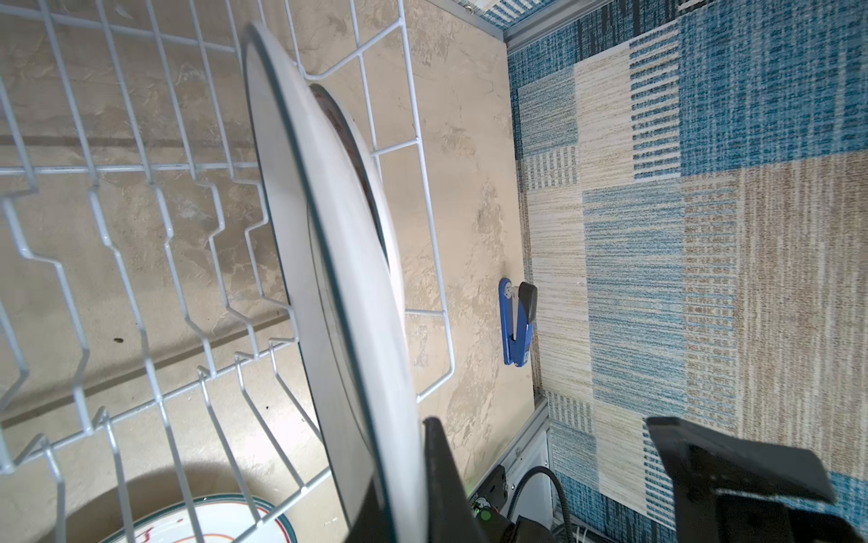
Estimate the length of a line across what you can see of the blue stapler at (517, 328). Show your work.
Real size ≈ 13.3 cm
Edges: (517, 290), (517, 366)
Size in pixels = 366 - 290 = 76 px
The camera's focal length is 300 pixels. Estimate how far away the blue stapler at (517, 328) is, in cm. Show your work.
Distance = focal length × real size / size in pixels = 300 × 13.3 / 76 = 52.5 cm
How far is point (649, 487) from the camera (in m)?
0.59
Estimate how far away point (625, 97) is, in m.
0.51
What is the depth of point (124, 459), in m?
0.21
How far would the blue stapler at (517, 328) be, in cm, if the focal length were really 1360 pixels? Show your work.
Distance = focal length × real size / size in pixels = 1360 × 13.3 / 76 = 238.0 cm
